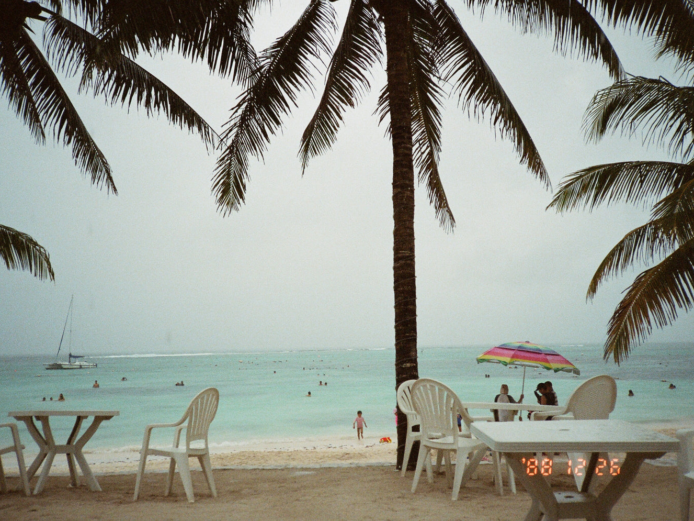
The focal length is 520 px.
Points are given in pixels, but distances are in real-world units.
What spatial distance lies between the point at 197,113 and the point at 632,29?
5331 millimetres

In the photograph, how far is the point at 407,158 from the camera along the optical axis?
224 inches

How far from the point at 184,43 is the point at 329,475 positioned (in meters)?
4.74

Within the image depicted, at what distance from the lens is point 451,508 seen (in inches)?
149

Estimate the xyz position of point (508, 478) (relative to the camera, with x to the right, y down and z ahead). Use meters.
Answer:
(1.36, 1.84, 4.43)

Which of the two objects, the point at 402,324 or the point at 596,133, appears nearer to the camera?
the point at 402,324

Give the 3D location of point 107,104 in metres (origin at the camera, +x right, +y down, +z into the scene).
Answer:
(-2.96, -1.92, 6.32)

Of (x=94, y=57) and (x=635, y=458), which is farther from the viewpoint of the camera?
(x=94, y=57)

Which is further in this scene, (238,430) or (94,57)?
(238,430)

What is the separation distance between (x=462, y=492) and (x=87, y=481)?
339 centimetres

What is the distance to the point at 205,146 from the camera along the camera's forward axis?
706 cm

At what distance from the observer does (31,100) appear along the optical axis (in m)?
7.24

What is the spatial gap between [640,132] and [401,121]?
454 centimetres

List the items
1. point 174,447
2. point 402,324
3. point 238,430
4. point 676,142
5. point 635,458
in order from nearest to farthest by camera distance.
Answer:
point 635,458
point 174,447
point 402,324
point 676,142
point 238,430

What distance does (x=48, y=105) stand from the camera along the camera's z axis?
22.4 feet

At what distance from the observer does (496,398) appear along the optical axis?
7494 millimetres

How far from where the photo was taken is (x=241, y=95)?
6210 millimetres

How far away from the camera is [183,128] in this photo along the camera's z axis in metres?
7.03

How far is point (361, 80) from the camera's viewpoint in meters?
6.76

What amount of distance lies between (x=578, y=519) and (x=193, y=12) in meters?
5.28

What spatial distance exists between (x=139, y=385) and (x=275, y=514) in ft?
158

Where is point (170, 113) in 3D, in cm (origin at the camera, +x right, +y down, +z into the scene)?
(-237, -197, 689)

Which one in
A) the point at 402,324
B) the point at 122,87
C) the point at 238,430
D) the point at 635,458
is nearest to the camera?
the point at 635,458
